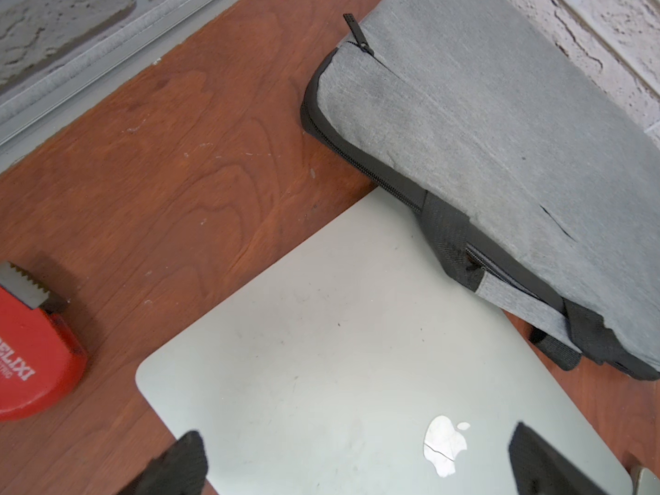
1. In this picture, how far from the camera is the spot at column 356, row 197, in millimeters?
Close to 247 mm.
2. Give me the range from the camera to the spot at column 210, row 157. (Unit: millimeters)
Estimated at 230 mm.
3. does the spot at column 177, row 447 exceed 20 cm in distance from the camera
Nope.
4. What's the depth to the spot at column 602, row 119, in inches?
That's 13.0 in.
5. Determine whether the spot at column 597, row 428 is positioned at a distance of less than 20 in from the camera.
Yep.
